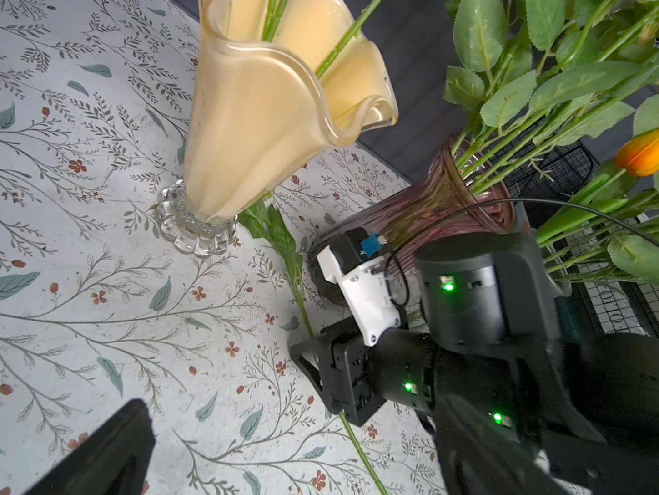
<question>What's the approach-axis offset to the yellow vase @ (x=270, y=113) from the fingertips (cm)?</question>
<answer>12 centimetres.</answer>
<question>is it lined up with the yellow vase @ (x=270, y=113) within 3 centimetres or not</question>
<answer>No.</answer>
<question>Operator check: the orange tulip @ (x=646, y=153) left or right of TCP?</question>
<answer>Right.</answer>
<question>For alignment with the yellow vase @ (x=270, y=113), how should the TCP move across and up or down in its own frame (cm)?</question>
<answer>Left: 1 centimetre and up: 7 centimetres.</answer>
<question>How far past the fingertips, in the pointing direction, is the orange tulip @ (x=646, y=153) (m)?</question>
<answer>0.23 metres.</answer>
